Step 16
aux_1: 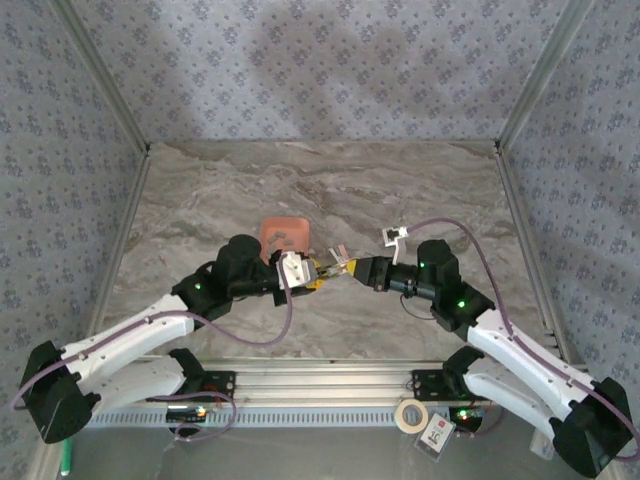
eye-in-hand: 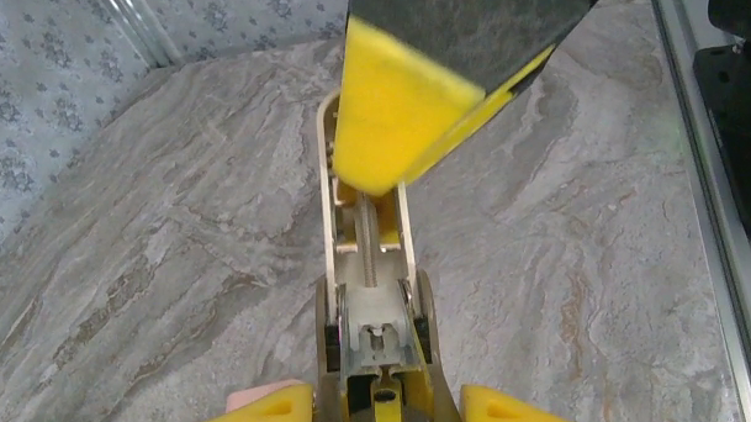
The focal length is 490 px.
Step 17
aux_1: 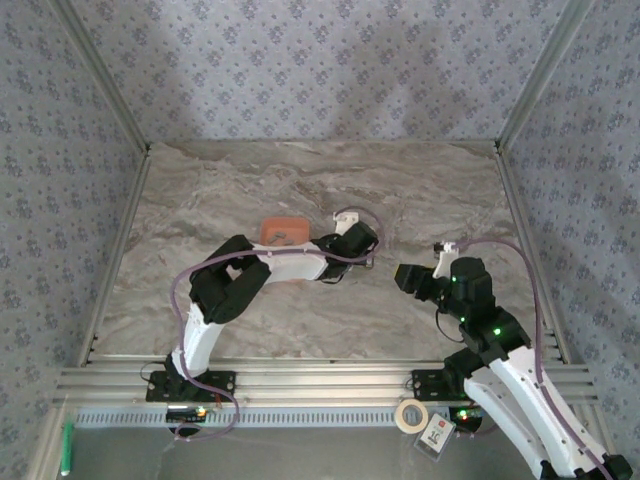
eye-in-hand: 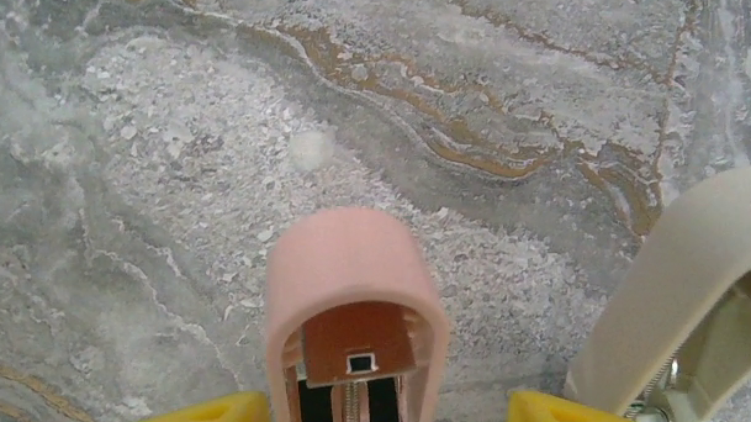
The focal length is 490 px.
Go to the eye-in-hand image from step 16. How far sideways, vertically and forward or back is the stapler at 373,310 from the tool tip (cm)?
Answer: 0.3 cm to the left, 1.1 cm up and 2.0 cm forward in the hand's frame.
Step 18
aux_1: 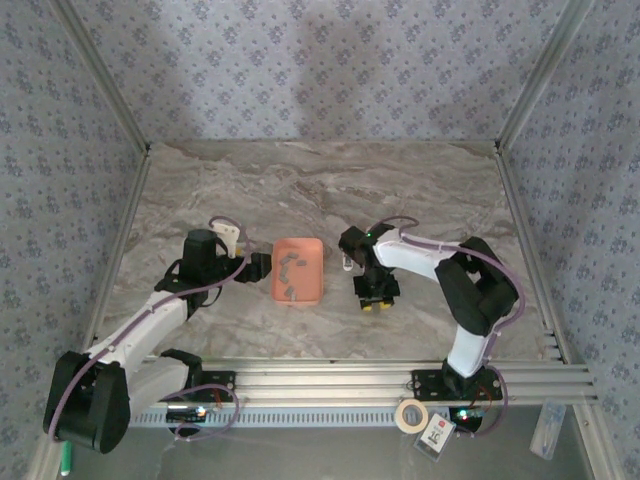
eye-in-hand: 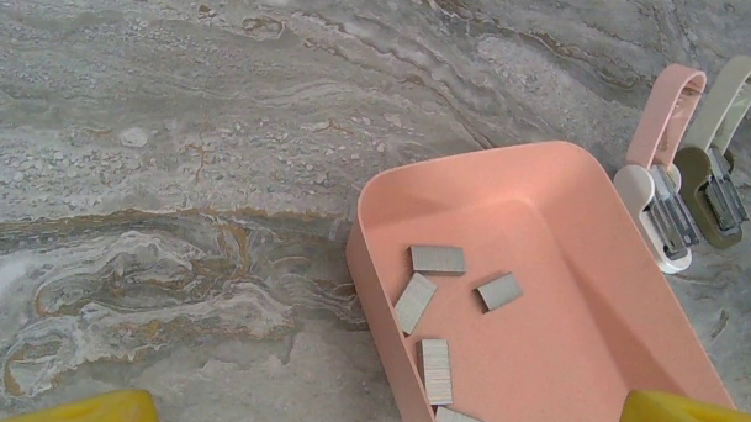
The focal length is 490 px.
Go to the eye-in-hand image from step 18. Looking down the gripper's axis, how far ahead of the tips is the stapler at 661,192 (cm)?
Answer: 19.3 cm along the approach axis.
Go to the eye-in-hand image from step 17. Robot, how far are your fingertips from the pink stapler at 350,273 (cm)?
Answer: I estimate 5.1 cm.
